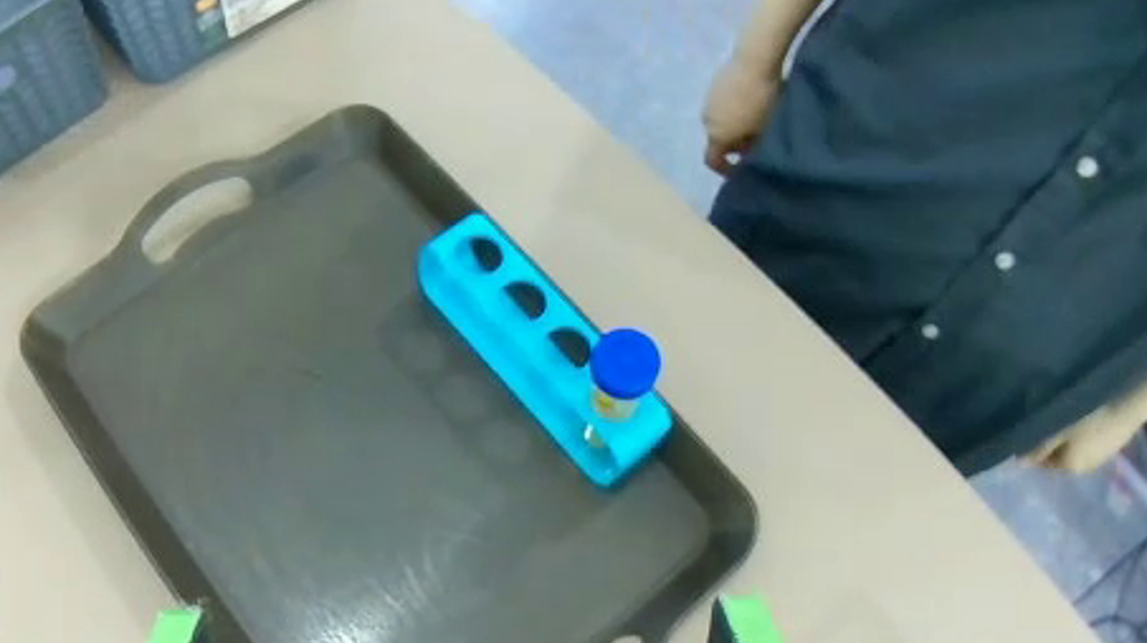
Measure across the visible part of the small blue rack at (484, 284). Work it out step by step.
Actual span ≈ 17.0 cm
Edge pixels: (438, 238), (642, 457)
Apparent span = sqrt((642 - 438)^2 + (457 - 238)^2) = 299 px
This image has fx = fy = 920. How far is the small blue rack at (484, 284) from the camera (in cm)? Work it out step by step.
Depth = focal length * actual span / apparent span = 920 * 17.0 / 299 = 52.3 cm
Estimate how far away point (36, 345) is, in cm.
54.2
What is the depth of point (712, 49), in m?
1.854
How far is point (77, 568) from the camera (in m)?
0.511
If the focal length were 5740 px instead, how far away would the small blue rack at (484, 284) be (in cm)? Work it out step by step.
Depth = focal length * actual span / apparent span = 5740 * 17.0 / 299 = 326.4 cm
